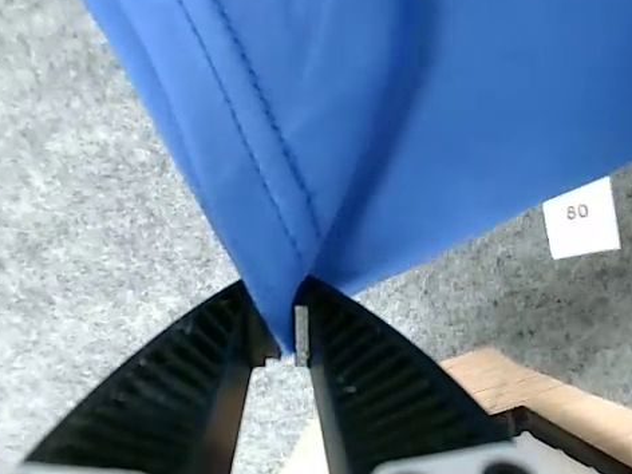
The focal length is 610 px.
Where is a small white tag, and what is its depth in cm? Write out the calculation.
Pixel: (579, 216)
Edges: (545, 224), (615, 213)
Size in pixels = √((615 − 545)² + (224 − 213)²) = 71 px
True size ≈ 1.9 cm
Distance = focal length × true size ÷ size in pixels = 610 × 1.9 ÷ 71 = 16.3 cm
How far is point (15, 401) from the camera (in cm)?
20.3
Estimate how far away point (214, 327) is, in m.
0.112
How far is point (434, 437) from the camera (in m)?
0.086
